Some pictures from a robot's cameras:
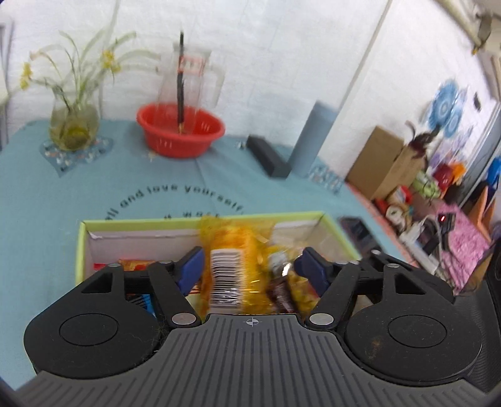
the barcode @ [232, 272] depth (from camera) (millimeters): 161
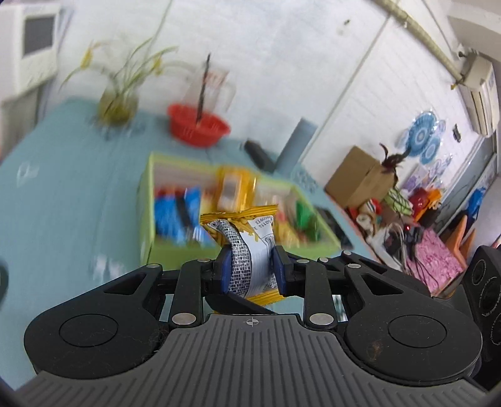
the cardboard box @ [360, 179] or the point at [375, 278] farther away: cardboard box @ [360, 179]
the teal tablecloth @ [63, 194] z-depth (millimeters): 269
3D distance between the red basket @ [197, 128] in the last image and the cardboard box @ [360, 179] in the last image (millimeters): 716
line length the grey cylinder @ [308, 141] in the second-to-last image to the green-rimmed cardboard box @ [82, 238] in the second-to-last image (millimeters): 496
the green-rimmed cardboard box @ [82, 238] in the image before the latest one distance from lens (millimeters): 148
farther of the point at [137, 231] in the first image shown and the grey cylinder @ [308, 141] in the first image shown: grey cylinder @ [308, 141] in the first image shown
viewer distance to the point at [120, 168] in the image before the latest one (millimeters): 361
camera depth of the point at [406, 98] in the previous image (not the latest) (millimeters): 738
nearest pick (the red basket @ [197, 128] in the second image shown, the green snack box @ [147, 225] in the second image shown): green snack box
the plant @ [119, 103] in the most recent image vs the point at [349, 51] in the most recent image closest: plant @ [119, 103] in the most recent image
